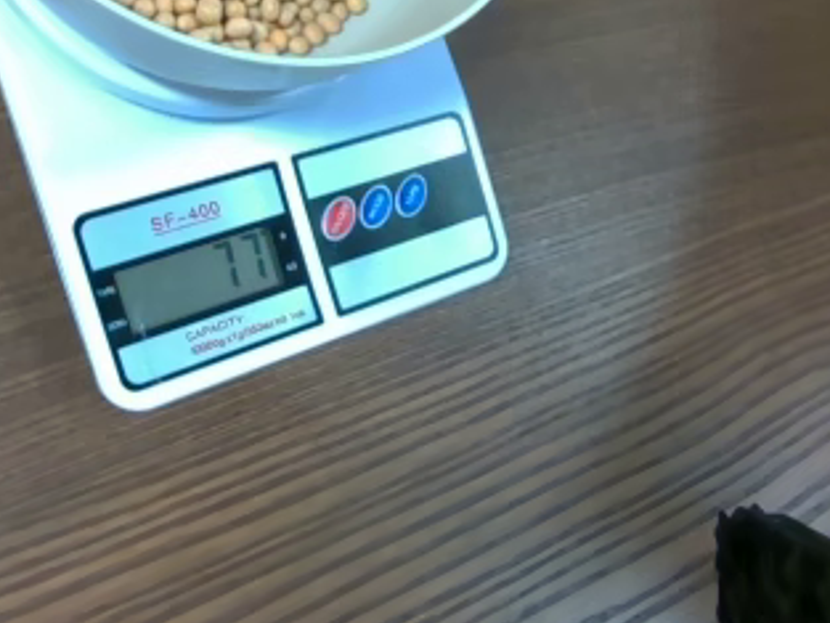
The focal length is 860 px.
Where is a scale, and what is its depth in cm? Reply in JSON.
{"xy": [271, 216], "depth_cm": 28.0}
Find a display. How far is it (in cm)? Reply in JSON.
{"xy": [189, 282], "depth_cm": 26.8}
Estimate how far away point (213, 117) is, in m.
0.270
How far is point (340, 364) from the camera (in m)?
0.300
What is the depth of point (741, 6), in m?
0.401
